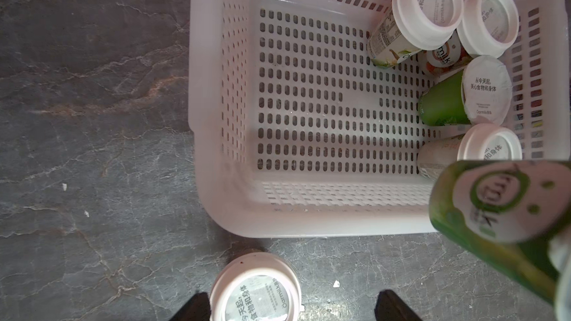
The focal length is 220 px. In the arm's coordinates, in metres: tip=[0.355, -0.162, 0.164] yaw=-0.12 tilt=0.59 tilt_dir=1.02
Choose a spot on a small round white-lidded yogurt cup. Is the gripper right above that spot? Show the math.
Small round white-lidded yogurt cup: pixel (255, 292)
Going straight down, the gripper lands at: (265, 251)
Offset right in the image ≈ -0.006 m
Offset up in the image ≈ -0.030 m
Image right, in the arm's axes = (cos(yaw), sin(yaw)) = (cos(-0.12), sin(-0.12)) = (0.993, -0.120)
Image up, in the arm's axes = (-sin(yaw), cos(yaw)) = (0.120, 0.993)
Move = offset right × image right + offset up × image up = -0.006 × (0.993, -0.120) + (-0.030) × (0.120, 0.993) = (-0.010, -0.029) m
Target = tip + move = (0.355, -0.162) + (-0.010, -0.029) = (0.345, -0.191) m
Distance to move = √((-0.010)² + (-0.029)²) = 0.031 m
Lined up (within 0.02 m)? 0.031 ≥ 0.02, so no
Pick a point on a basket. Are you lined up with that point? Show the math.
Basket: pixel (312, 134)
Going straight down, the gripper lands at: (265, 251)
Offset right in the image ≈ 0.064 m
Offset up in the image ≈ 0.107 m
Image right, in the arm's axes = (cos(yaw), sin(yaw)) = (cos(-0.12), sin(-0.12)) = (0.993, -0.120)
Image up, in the arm's axes = (-sin(yaw), cos(yaw)) = (0.120, 0.993)
Move = offset right × image right + offset up × image up = 0.064 × (0.993, -0.120) + 0.107 × (0.120, 0.993) = (0.076, 0.099) m
Target = tip + move = (0.355, -0.162) + (0.076, 0.099) = (0.431, -0.063) m
Distance to move = √(0.076² + 0.099²) = 0.125 m
Lined up (within 0.02 m)? 0.125 ≥ 0.02, so no
